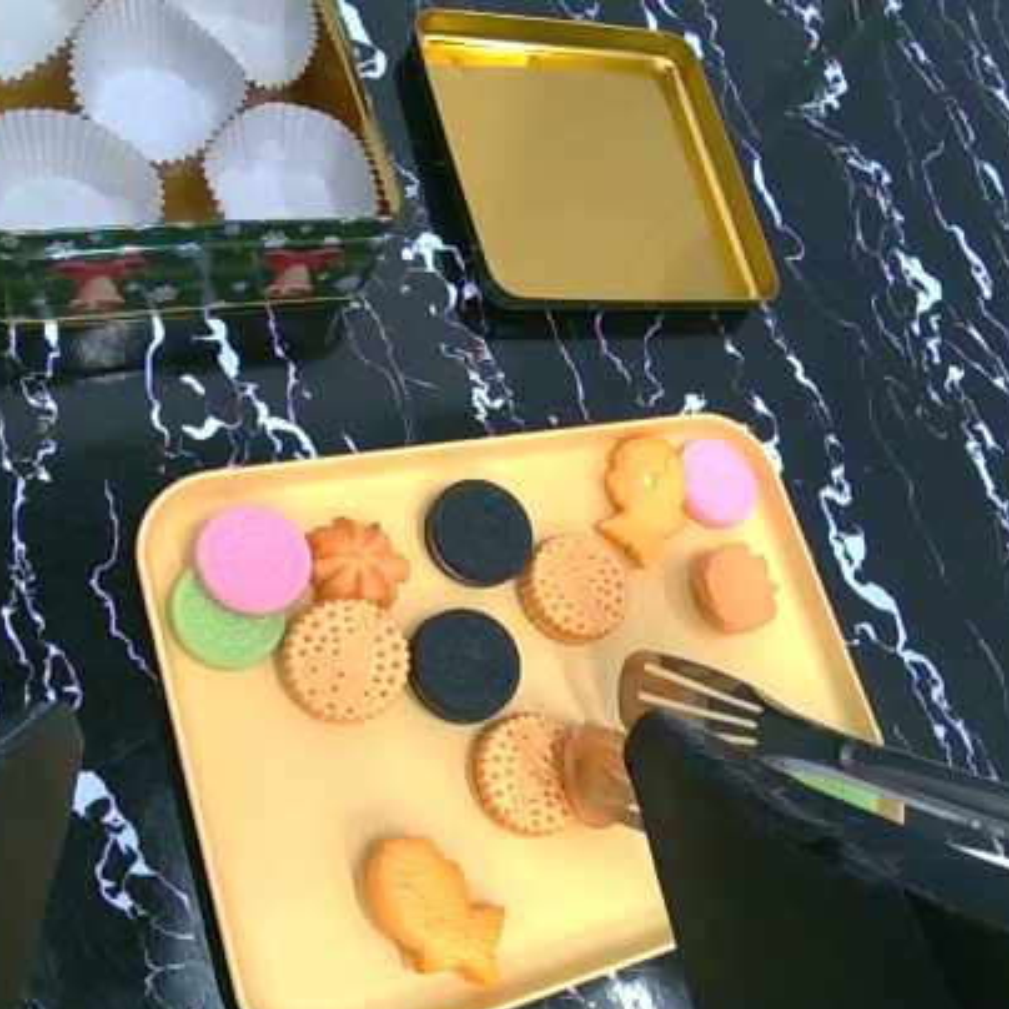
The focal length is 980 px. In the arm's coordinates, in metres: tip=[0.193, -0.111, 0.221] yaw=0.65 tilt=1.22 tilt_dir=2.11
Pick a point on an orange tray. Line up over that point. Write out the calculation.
Orange tray: at (295, 797)
Spot straight below the gripper: (178, 857)
Gap right in the picture ≈ 0.041 m
Gap up in the picture ≈ 0.023 m
Picture right, in the arm's axes = (cos(yaw), sin(yaw)) = (cos(0.65), sin(0.65)) = (0.796, 0.605)
Picture up, in the arm's axes = (-sin(yaw), cos(yaw)) = (-0.605, 0.796)
Move = gap right · picture right + gap up · picture up = 0.041 · (0.796, 0.605) + 0.023 · (-0.605, 0.796) = (0.019, 0.043) m
New position = tip + move = (0.193, -0.111) + (0.019, 0.043) = (0.212, -0.068) m
Distance to move = √(0.019² + 0.043²) = 0.047 m
Already lined up (within 0.02 m)? 0.047 ≥ 0.02, so no
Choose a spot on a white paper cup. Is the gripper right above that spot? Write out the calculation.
White paper cup: at (46, 168)
Spot straight below the gripper: (178, 857)
Gap right in the picture ≈ -0.077 m
Gap up in the picture ≈ 0.269 m
Picture right, in the arm's axes = (cos(yaw), sin(yaw)) = (cos(0.65), sin(0.65)) = (0.796, 0.605)
Picture up, in the arm's axes = (-sin(yaw), cos(yaw)) = (-0.605, 0.796)
Move = gap right · picture right + gap up · picture up = -0.077 · (0.796, 0.605) + 0.269 · (-0.605, 0.796) = (-0.224, 0.168) m
New position = tip + move = (0.193, -0.111) + (-0.224, 0.168) = (-0.031, 0.057) m
Distance to move = √((-0.224)² + 0.168²) = 0.280 m
Lined up (within 0.02 m)? 0.280 ≥ 0.02, so no
